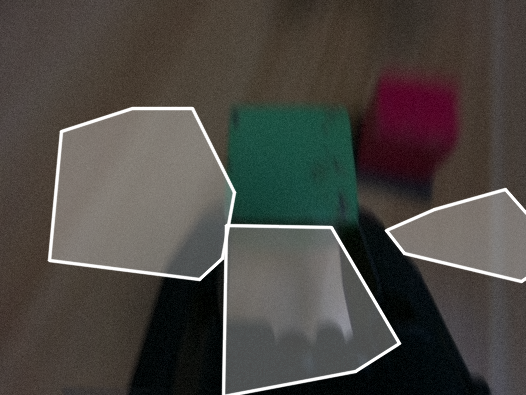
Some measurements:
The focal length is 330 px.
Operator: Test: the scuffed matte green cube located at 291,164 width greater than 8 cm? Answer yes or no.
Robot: no
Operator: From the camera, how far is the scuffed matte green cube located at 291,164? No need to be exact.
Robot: 10 cm
